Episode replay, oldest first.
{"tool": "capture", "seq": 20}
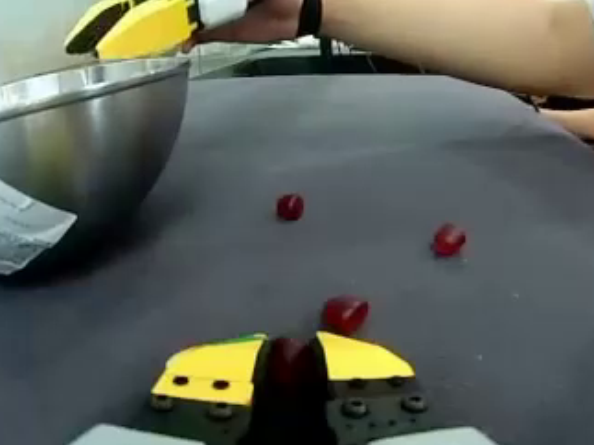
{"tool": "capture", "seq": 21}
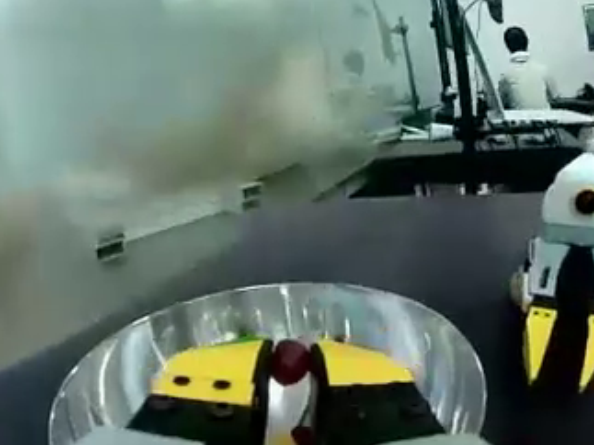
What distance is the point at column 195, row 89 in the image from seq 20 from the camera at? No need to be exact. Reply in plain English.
Looks like 68 cm.

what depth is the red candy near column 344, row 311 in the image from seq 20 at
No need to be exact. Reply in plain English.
14 cm or so.

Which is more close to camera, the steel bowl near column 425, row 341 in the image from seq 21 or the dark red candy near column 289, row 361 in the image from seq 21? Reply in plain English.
The dark red candy is closest.

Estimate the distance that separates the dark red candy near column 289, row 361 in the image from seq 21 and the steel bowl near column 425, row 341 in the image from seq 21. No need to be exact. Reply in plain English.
The distance is about 11 cm.

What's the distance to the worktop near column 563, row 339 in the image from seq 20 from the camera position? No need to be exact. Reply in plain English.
Estimated at 12 cm.

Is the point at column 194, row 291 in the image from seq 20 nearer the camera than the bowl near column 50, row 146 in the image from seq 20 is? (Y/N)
N

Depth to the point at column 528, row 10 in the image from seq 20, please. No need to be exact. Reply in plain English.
The camera is 26 cm from the point at column 528, row 10 in the image from seq 20.

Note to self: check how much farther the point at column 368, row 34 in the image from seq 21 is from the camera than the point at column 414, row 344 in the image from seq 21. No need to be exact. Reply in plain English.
118 cm behind.

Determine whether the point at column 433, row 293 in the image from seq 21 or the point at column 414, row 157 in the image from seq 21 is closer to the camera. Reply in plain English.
It's the point at column 433, row 293 in the image from seq 21.

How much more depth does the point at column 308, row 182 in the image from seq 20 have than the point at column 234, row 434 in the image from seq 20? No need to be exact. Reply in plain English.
19 cm.

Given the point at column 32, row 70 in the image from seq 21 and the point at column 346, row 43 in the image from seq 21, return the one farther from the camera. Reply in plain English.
It would be the point at column 346, row 43 in the image from seq 21.

